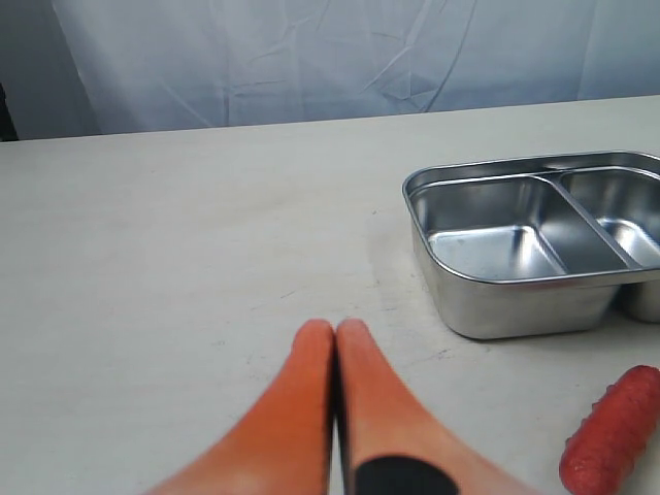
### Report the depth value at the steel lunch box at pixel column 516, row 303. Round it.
31 centimeters.

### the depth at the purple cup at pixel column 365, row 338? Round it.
Not found.

